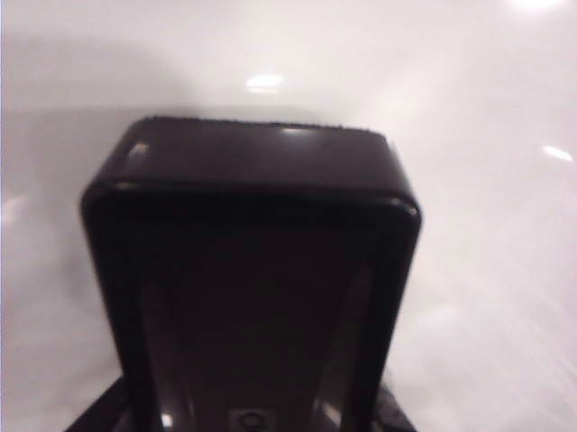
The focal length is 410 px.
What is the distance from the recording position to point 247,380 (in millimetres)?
79

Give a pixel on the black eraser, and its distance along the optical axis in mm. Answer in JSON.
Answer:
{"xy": [253, 279], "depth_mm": 69}

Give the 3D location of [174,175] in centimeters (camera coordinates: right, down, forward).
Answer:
(-1.8, -0.6, 6.2)

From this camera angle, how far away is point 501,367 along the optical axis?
16.9 centimetres

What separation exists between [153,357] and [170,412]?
15mm

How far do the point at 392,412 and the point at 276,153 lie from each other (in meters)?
0.054

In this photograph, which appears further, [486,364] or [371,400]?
[486,364]

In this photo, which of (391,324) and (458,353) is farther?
(458,353)

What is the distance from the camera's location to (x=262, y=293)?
0.070 metres

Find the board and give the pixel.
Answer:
(470, 270)

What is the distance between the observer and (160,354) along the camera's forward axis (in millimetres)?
75

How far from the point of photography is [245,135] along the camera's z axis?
0.230 ft

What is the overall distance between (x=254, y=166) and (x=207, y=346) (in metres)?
0.035

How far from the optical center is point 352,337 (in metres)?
0.076

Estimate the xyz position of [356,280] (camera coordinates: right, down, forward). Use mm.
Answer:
(11, 11, 70)

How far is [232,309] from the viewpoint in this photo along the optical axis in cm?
7.1

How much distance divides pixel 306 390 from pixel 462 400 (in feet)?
0.413

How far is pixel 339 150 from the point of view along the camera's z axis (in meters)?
0.070

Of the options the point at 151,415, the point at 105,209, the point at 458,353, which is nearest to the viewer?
the point at 105,209
